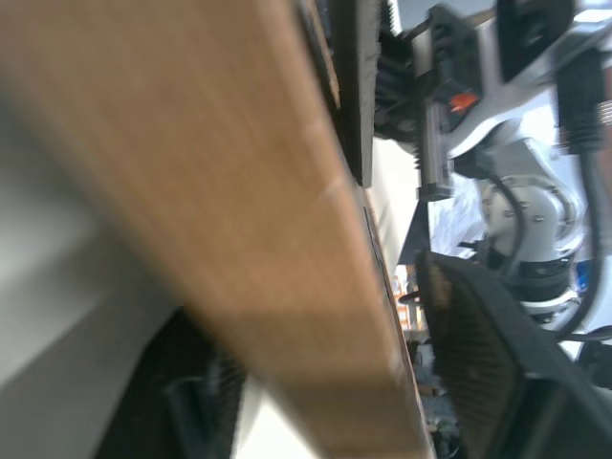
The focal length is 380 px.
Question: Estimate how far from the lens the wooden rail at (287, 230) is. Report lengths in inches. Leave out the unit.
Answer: 2.1

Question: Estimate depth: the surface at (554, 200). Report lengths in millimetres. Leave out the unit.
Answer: 232

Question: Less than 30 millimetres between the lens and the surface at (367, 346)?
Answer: no

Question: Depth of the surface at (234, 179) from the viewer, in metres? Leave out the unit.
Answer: 0.053

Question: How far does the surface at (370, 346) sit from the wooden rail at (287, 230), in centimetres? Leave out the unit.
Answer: 2.5

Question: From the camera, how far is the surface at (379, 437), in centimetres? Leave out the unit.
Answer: 7.7

